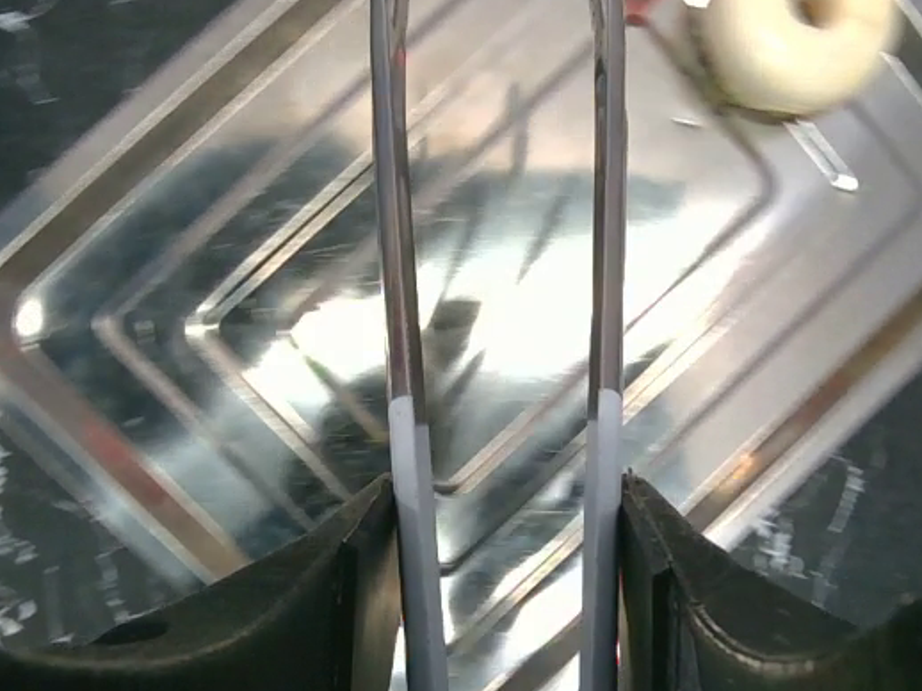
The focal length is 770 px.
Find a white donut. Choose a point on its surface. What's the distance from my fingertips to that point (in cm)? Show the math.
Where the fingertips would meet: at (508, 493), depth: about 14.9 cm
White donut: at (791, 29), depth: about 25.9 cm
Ahead = object depth - fingertip depth = 25.9 - 14.9 = 11.0 cm
Right of the fingertips: about 8.9 cm
Down from the fingertips: about -14.3 cm
Total distance = sqrt(ahead^2 + right^2 + down^2) = sqrt(11.0^2 + 8.9^2 + (-14.3)^2) = 20.1 cm
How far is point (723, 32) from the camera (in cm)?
26.4
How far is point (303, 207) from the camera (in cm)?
27.2
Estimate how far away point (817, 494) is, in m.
0.310
